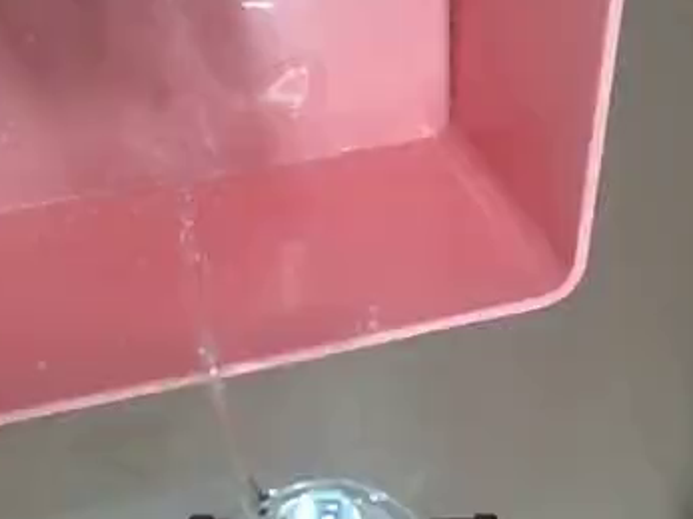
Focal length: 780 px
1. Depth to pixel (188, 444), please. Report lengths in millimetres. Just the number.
392
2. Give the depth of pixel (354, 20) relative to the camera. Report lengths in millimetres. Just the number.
281
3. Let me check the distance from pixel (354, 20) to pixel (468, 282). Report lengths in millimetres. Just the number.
104
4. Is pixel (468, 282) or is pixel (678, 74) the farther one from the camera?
pixel (678, 74)
